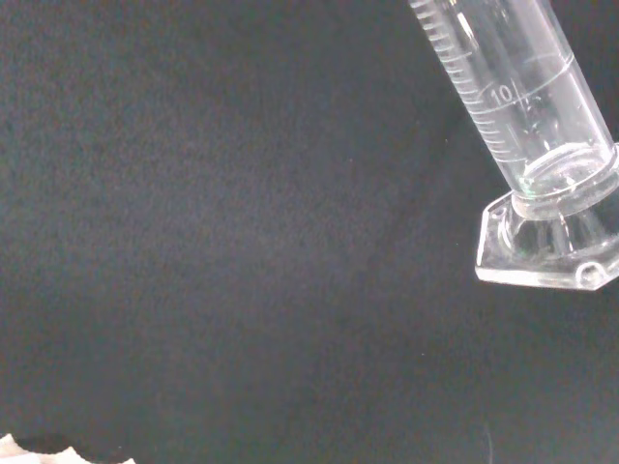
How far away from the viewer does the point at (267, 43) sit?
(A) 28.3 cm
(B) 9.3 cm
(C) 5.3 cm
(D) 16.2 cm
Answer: (A) 28.3 cm
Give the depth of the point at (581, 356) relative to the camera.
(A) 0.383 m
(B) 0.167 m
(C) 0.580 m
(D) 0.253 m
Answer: (A) 0.383 m
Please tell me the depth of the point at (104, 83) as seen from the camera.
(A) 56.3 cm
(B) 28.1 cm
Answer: (B) 28.1 cm
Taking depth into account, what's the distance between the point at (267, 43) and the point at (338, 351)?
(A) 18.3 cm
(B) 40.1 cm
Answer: (A) 18.3 cm
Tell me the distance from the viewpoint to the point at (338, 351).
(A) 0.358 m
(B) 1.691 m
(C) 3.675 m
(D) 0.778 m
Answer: (A) 0.358 m
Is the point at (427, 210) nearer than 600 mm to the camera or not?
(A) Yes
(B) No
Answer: (A) Yes
